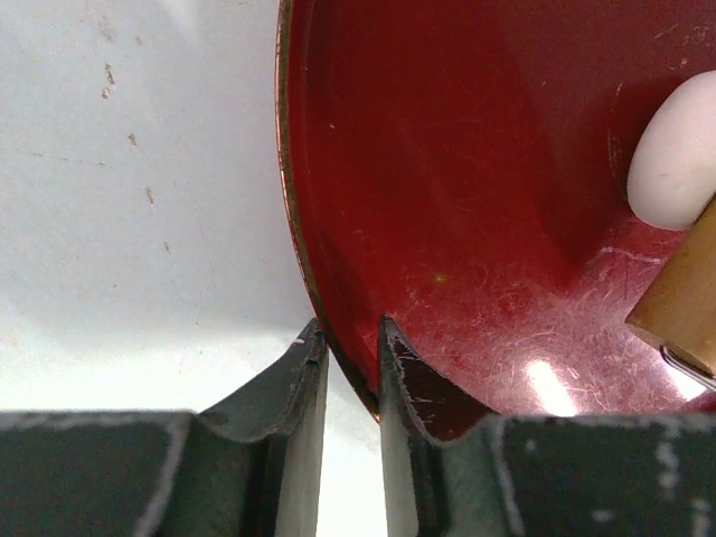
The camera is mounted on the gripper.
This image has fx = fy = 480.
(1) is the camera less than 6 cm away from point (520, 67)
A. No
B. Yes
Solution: A
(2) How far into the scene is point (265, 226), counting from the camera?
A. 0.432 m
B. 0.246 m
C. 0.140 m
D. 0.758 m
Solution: C
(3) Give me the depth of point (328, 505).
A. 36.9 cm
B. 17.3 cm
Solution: B
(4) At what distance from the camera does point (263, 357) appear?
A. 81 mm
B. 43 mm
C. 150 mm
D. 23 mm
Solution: C
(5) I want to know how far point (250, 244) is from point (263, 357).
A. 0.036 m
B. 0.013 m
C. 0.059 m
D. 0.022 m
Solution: A
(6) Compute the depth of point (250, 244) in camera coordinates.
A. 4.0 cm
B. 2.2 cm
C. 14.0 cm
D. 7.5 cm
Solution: C
